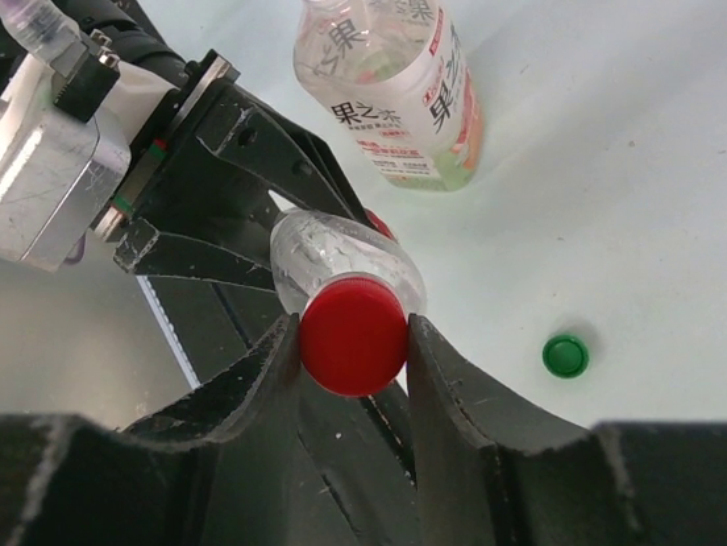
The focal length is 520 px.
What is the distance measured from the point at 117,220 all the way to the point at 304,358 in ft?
0.319

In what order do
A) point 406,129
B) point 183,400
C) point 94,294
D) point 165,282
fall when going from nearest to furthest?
point 183,400, point 406,129, point 165,282, point 94,294

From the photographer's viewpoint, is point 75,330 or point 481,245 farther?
point 75,330

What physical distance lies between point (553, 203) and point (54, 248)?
342mm

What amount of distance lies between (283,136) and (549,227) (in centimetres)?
25.7

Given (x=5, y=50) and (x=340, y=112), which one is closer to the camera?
(x=5, y=50)

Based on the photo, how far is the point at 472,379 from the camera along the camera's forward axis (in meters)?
0.095

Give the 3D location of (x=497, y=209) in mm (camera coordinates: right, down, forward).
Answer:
(104, -50, 402)

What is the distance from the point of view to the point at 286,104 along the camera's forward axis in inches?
19.58

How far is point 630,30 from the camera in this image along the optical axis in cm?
39.0

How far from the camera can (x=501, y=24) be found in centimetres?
43.0

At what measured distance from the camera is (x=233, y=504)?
0.071 metres

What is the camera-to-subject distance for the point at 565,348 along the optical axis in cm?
36.3

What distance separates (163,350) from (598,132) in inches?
16.60

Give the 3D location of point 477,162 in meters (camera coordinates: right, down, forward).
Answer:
(0.089, -0.086, 0.401)

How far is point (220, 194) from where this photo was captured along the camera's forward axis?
22.1cm

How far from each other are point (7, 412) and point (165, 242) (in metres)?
0.503

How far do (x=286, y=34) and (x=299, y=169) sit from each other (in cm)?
36.8

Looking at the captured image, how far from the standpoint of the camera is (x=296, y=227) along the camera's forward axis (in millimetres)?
207

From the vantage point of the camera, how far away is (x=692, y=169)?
1.173 ft

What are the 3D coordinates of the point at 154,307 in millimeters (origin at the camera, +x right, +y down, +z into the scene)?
(-205, 34, 502)

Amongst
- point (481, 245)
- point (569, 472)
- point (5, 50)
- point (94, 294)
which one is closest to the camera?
point (569, 472)

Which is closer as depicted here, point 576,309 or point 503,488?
point 503,488
